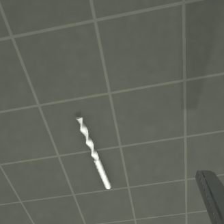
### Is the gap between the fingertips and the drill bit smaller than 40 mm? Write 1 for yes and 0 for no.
1

